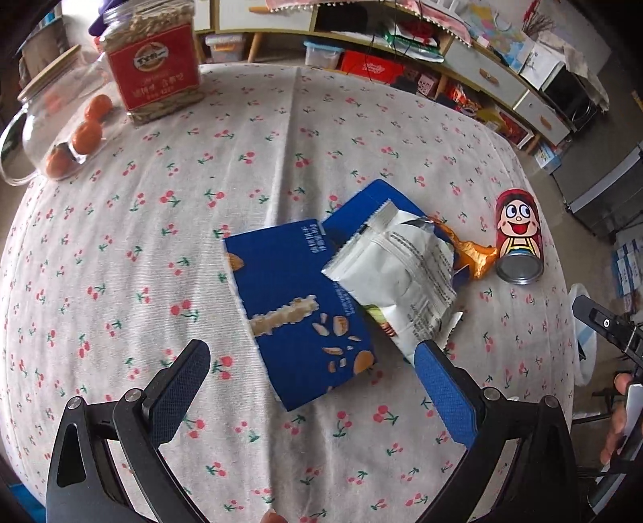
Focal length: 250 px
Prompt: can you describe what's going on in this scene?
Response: a table with a patterned cloth holds an open blue box, a white packet, a gold-wrapped item and a can with a cartoon face on it. a jar with a red label and a clear pitcher with orange round things sit near the far left edge. two black gripper fingers with blue pads reach in from the bottom, and there are shelves full of stuff behind the table.

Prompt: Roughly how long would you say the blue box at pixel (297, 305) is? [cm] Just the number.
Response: 8.5

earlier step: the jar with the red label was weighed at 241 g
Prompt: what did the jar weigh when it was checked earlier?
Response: it weighed 241 g.

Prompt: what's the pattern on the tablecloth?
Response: little red cherries with green leaves

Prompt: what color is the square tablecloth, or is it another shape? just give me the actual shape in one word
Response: round

